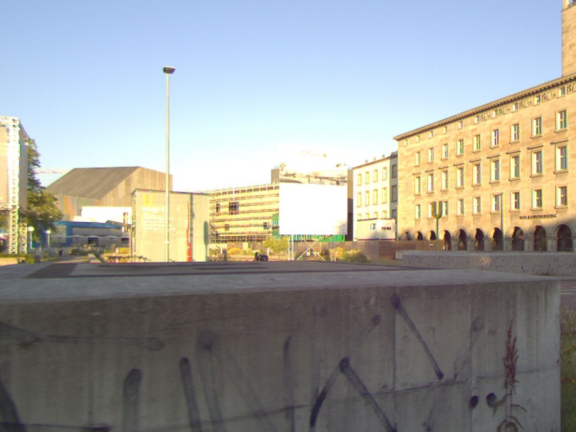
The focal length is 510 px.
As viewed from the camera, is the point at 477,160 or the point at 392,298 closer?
the point at 392,298

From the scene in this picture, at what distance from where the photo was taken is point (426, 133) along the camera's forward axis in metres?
77.9

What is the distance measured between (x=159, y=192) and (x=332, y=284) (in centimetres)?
2401

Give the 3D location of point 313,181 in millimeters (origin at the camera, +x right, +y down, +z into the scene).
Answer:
(1485, -1853, 28265)

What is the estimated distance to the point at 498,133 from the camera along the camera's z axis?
62986 mm

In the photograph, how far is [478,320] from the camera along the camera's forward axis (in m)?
2.98

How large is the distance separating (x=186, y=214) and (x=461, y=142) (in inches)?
2218

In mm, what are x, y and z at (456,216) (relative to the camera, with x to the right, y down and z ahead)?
(24105, 23, 70494)

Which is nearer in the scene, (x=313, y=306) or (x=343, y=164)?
(x=313, y=306)

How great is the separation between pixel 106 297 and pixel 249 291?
0.62 metres

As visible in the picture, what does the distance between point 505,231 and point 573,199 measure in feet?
35.6

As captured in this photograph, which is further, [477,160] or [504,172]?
[477,160]

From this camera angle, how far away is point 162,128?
2198 cm

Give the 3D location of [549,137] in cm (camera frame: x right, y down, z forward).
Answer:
(2975, -867, 5469)

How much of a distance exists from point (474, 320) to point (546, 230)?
5932cm

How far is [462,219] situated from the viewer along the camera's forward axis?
2723 inches

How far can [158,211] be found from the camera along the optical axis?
25.8 metres

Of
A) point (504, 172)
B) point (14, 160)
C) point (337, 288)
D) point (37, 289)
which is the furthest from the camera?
point (504, 172)

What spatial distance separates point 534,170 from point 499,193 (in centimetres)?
642

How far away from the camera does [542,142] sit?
55.9m

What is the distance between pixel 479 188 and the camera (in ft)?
216

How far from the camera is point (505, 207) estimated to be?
6131cm

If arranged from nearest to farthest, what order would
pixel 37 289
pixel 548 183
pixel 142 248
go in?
pixel 37 289 → pixel 142 248 → pixel 548 183
